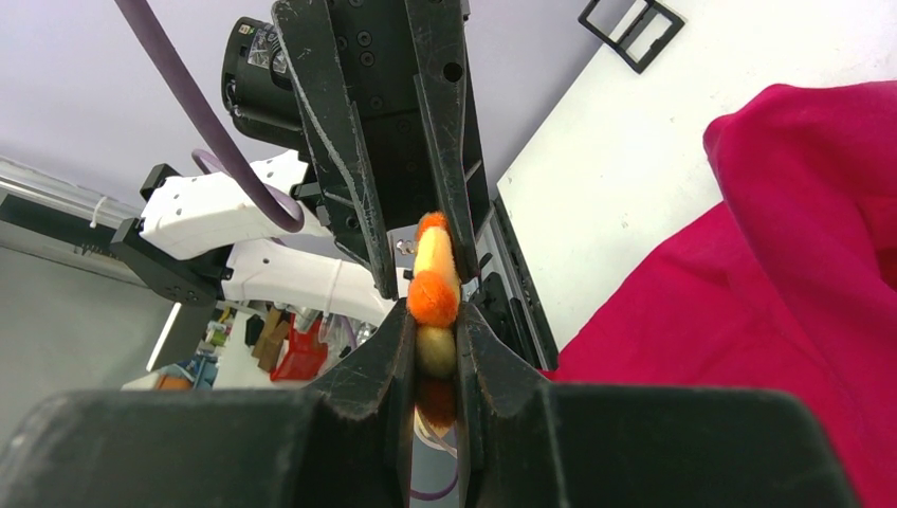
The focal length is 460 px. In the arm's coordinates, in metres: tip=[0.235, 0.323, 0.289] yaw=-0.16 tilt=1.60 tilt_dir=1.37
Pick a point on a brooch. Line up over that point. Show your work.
Brooch: pixel (434, 307)
Where the gripper would land: (843, 464)
Gap right in the picture ≈ 0.023 m (measured in the arm's xy plane; from this camera angle, the point appears left of the landing spot)
Gap up in the picture ≈ -0.020 m (measured in the arm's xy plane; from this camera angle, the point appears above the landing spot)
Picture right, in the arm's axes = (cos(yaw), sin(yaw)) = (cos(-0.16), sin(-0.16)) = (0.987, -0.159)
Picture up, in the arm's axes = (-sin(yaw), cos(yaw)) = (0.159, 0.987)
Move = gap right * picture right + gap up * picture up = 0.023 * (0.987, -0.159) + (-0.020) * (0.159, 0.987) = (0.020, -0.023) m
Target = tip + move = (0.235, 0.323) + (0.020, -0.023) = (0.255, 0.300) m
Length of the move = sqrt(0.020^2 + (-0.023)^2) = 0.030 m
Lined up before the move (within 0.02 m)? 0.030 >= 0.02, so no
